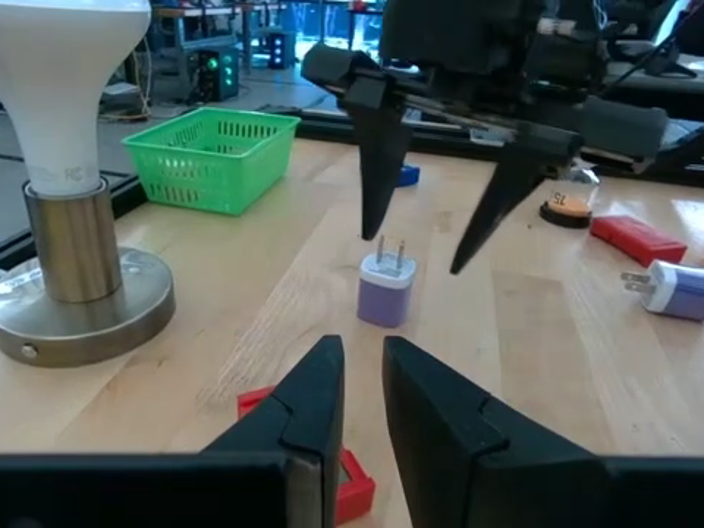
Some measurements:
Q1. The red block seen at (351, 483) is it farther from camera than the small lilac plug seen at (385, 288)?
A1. no

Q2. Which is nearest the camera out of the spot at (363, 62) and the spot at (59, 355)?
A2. the spot at (59, 355)

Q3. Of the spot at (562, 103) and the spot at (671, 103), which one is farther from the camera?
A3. the spot at (671, 103)

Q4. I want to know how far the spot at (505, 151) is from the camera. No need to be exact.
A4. about 23 cm

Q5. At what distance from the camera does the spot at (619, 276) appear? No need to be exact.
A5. about 36 cm

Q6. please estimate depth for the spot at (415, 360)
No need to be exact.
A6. about 9 cm

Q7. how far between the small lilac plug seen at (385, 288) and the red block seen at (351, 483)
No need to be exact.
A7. about 12 cm

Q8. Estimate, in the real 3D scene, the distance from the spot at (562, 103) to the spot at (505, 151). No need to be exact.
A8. about 3 cm

